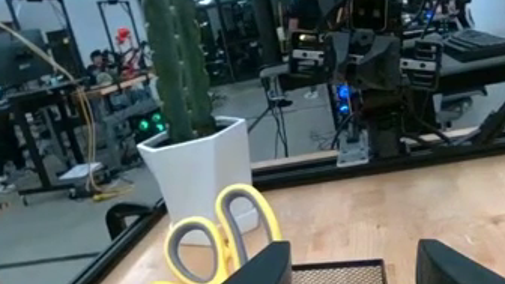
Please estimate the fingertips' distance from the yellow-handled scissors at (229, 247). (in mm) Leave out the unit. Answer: 211
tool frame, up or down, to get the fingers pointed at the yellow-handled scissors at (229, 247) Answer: down
